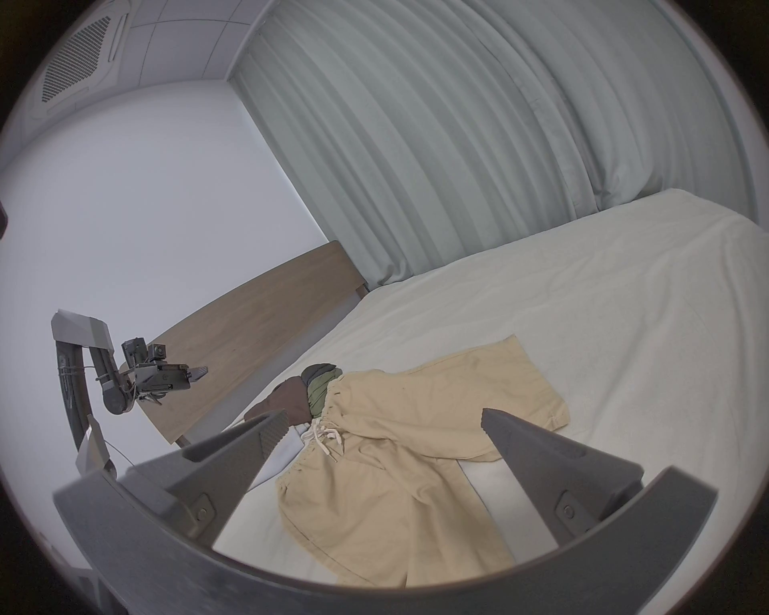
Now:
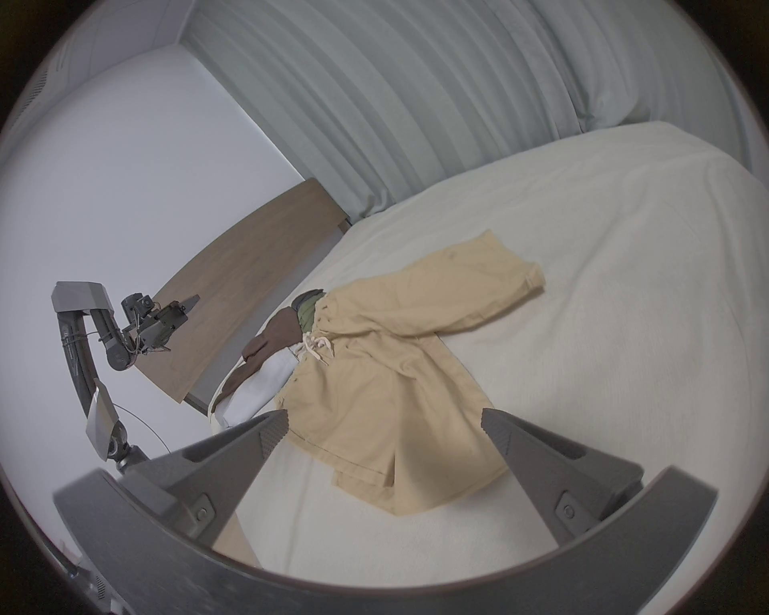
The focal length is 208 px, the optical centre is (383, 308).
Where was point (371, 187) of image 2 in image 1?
[391, 257]
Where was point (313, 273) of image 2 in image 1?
[325, 339]
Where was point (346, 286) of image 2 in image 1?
[362, 376]
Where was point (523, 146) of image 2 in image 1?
[541, 226]
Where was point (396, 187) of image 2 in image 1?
[415, 259]
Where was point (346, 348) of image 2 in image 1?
[358, 451]
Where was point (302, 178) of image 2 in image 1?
[326, 239]
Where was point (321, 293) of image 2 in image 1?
[334, 371]
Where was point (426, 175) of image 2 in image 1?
[445, 251]
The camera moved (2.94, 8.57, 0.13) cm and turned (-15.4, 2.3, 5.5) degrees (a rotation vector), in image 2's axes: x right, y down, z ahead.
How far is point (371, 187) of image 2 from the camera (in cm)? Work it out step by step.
In image 1: (391, 257)
Lens distortion: too large to triangulate
Depth ~ 123.8 cm
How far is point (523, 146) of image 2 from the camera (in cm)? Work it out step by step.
In image 1: (541, 226)
Lens distortion: too large to triangulate
Depth ~ 72.3 cm
